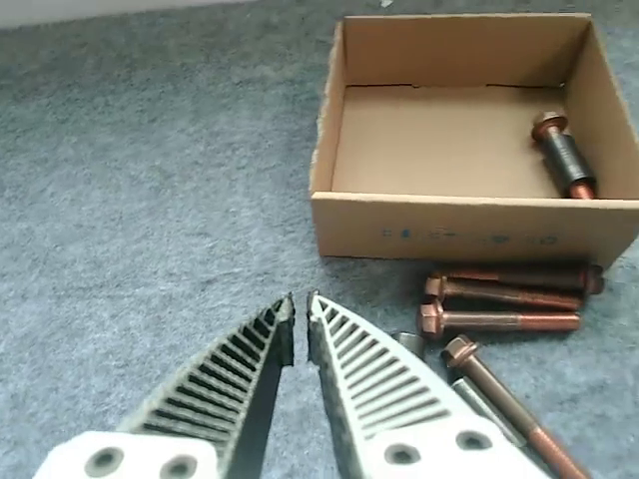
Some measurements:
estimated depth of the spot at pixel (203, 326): 24 cm
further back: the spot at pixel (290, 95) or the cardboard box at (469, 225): the spot at pixel (290, 95)
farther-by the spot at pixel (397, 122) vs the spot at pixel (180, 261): 4 cm
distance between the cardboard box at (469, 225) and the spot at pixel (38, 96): 35 cm
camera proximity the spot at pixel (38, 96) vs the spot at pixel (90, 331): the spot at pixel (90, 331)
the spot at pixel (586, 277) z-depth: 21 cm
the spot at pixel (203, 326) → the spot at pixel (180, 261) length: 5 cm
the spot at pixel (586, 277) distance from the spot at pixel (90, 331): 25 cm
